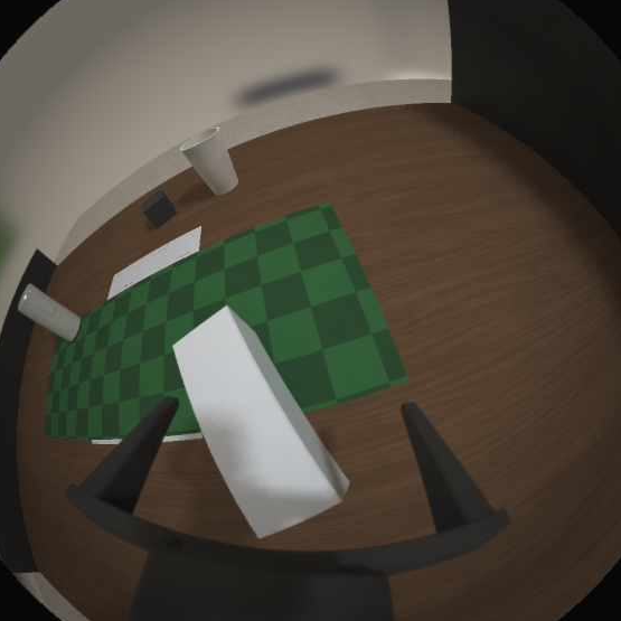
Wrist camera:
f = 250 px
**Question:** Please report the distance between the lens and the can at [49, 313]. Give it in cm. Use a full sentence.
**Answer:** Relative to the camera, the can at [49, 313] sits at a depth of 25.3 centimeters.

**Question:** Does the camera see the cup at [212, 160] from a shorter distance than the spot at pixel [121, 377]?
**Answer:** no

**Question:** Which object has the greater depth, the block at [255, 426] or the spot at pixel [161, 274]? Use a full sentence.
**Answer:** Between the block at [255, 426] and the spot at pixel [161, 274], the more distant from the lens is the spot at pixel [161, 274].

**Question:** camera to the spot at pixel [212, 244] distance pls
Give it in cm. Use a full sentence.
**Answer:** Relative to the camera, the spot at pixel [212, 244] sits at a depth of 31.1 centimeters.

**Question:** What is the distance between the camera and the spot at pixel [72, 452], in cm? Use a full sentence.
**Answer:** Measured from the camera, the spot at pixel [72, 452] is 20.6 centimeters away.

